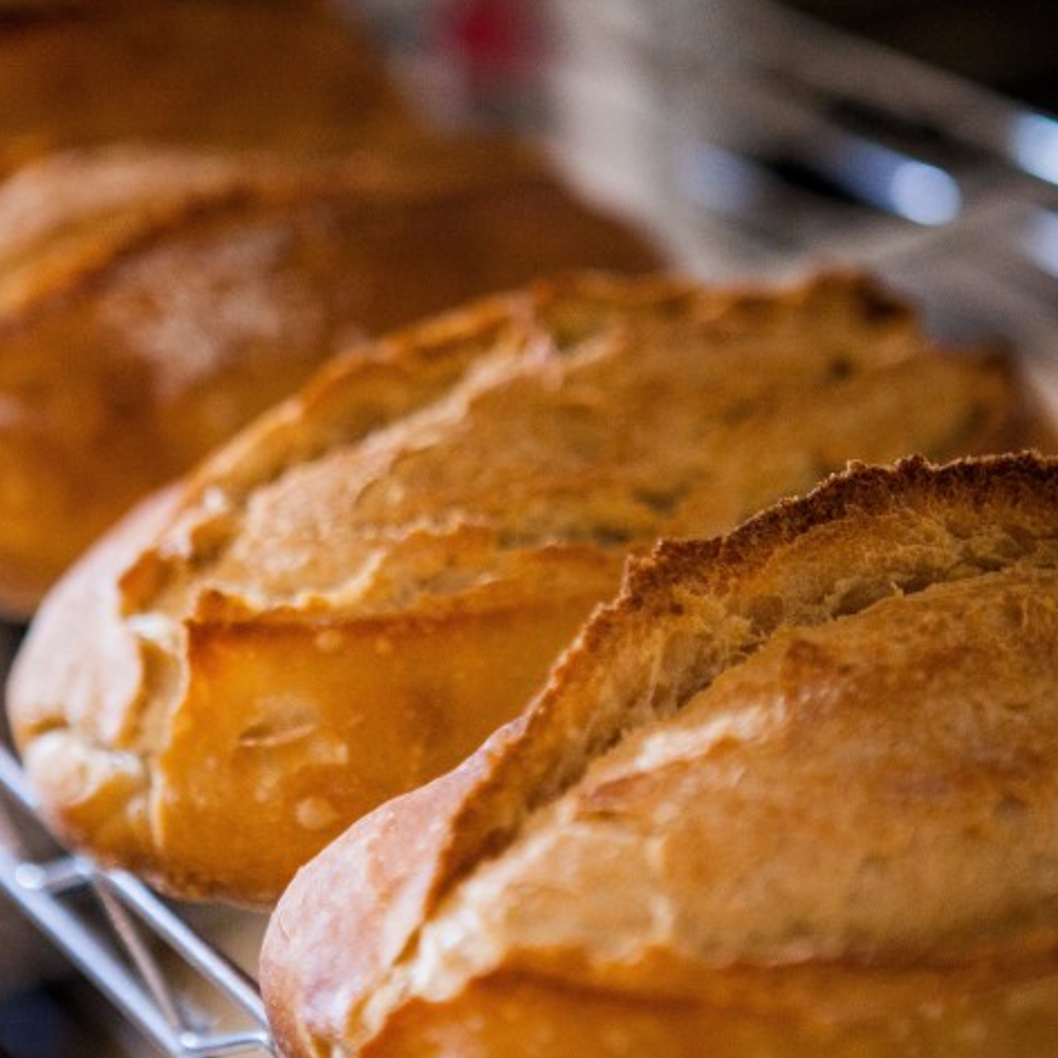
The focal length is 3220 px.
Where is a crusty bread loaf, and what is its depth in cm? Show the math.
Position in the image: (442, 552)
Opposite edges: (30, 767), (908, 310)
Size in pixels = sqrt((908 - 30)^2 + (767 - 310)^2) = 990 px
Actual size: about 18.0 cm
Distance = focal length * actual size / size in pixels = 3220 * 18.0 / 990 = 58.5 cm
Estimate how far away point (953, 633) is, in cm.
49.7
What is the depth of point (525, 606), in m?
0.564
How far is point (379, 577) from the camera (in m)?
0.566
